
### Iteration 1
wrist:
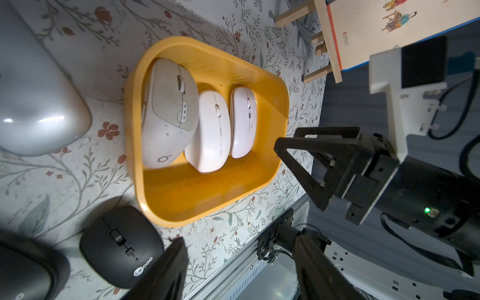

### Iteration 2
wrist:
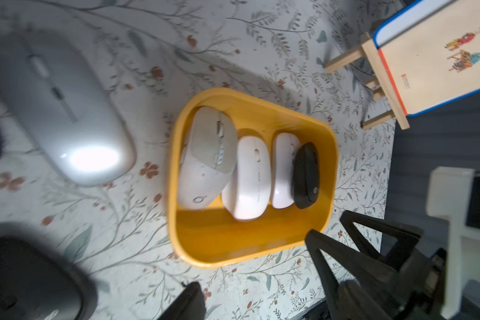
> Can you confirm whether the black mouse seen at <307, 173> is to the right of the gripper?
yes
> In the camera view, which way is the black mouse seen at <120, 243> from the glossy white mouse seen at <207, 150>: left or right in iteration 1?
left
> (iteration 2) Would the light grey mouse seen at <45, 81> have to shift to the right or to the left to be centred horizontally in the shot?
right
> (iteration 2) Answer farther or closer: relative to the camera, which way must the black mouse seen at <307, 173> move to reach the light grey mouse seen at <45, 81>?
closer
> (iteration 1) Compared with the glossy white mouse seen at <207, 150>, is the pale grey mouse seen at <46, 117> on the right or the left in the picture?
left
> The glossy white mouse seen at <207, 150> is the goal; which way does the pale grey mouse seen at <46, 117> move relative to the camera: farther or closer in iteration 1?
farther
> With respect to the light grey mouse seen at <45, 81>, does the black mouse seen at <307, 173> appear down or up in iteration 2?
down
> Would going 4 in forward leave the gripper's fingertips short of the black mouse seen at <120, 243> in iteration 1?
no
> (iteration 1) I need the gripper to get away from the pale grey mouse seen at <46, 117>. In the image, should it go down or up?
down
